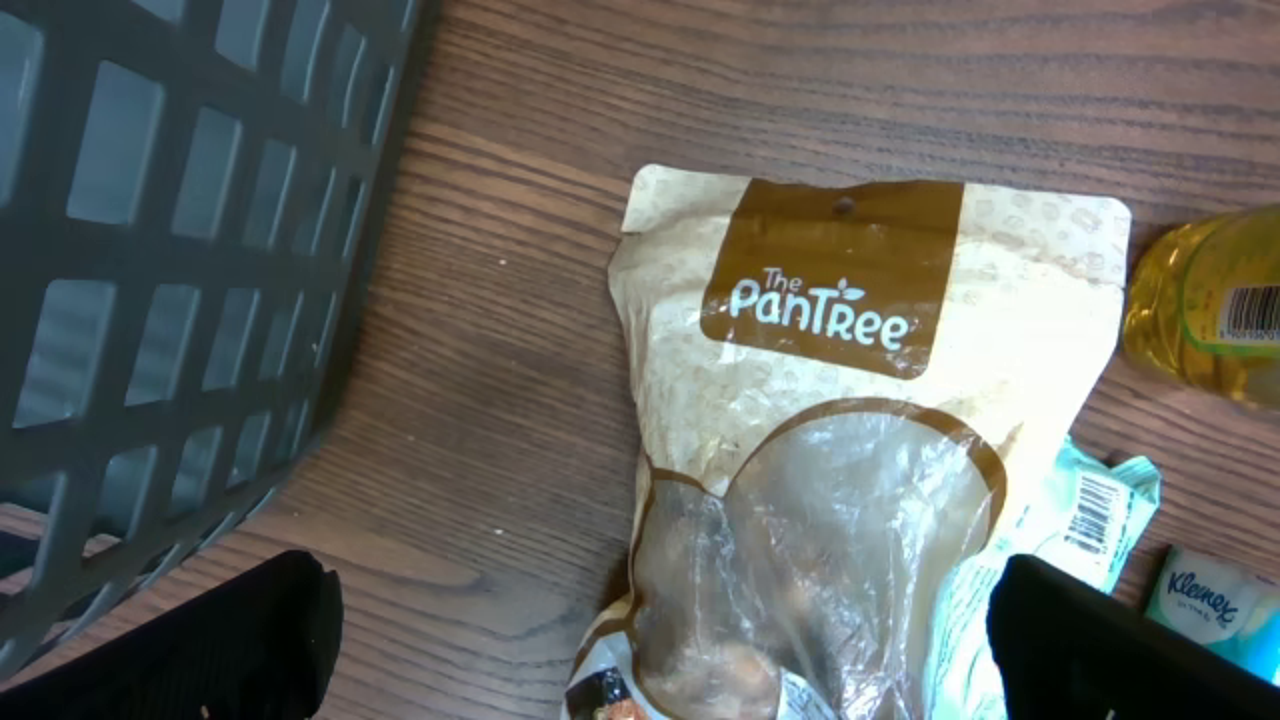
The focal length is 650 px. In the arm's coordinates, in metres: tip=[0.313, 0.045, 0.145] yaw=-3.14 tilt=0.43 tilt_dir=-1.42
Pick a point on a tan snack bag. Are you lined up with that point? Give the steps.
Tan snack bag: at (873, 323)
Spot straight below the gripper: (663, 457)
Offset right in the image ≈ 0.062 m
Offset up in the image ≈ 0.043 m
Image right, in the arm's axes = (cos(yaw), sin(yaw)) = (cos(-3.14), sin(-3.14)) = (-1.000, -0.002)
Image up, in the arm's axes = (-sin(yaw), cos(yaw)) = (0.002, -1.000)
Move = offset right × image right + offset up × image up = 0.062 × (-1.000, -0.002) + 0.043 × (0.002, -1.000) = (-0.062, -0.043) m
New position = tip + move = (0.313, 0.045) + (-0.062, -0.043) = (0.251, 0.002) m
Length of the move = √((-0.062)² + (-0.043)²) = 0.075 m
Lined up (within 0.02 m)? 0.075 ≥ 0.02, so no
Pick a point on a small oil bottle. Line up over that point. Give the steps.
Small oil bottle: at (1203, 321)
Spot straight below the gripper: (663, 457)
Offset right in the image ≈ 0.167 m
Offset up in the image ≈ 0.045 m
Image right, in the arm's axes = (cos(yaw), sin(yaw)) = (cos(-3.14), sin(-3.14)) = (-1.000, -0.002)
Image up, in the arm's axes = (-sin(yaw), cos(yaw)) = (0.002, -1.000)
Move = offset right × image right + offset up × image up = 0.167 × (-1.000, -0.002) + 0.045 × (0.002, -1.000) = (-0.167, -0.045) m
New position = tip + move = (0.313, 0.045) + (-0.167, -0.045) = (0.146, 0.000) m
Length of the move = √((-0.167)² + (-0.045)²) = 0.173 m
Lined up to begin with (within 0.02 m)? 0.173 ≥ 0.02, so no
